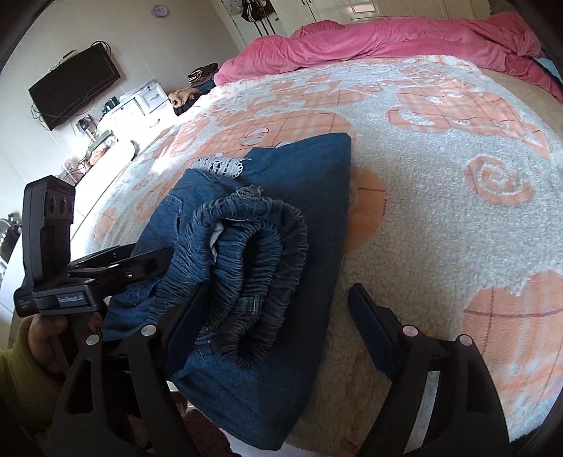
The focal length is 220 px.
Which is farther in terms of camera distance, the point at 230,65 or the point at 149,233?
the point at 230,65

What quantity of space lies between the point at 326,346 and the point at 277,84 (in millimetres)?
622

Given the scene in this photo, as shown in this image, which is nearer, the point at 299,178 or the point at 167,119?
the point at 299,178

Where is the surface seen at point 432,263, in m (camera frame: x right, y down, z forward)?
(0.086, 0.018, 0.098)

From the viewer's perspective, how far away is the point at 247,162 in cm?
19.0

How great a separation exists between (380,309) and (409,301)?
0.027 m

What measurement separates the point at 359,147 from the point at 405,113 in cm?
10.2

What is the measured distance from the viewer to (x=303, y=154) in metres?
0.165

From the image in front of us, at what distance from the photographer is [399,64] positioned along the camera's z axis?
0.364m

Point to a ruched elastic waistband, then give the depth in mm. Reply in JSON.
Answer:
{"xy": [246, 267], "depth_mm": 105}

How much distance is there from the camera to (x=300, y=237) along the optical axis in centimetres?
10.7

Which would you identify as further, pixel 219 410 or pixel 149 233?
pixel 149 233

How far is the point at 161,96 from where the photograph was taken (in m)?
1.302

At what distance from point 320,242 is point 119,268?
13.2 centimetres

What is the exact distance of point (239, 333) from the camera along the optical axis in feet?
0.316

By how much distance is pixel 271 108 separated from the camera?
367 mm

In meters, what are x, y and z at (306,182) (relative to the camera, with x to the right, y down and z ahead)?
(0.019, -0.034, 0.148)

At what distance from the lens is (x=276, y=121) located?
1.031 ft
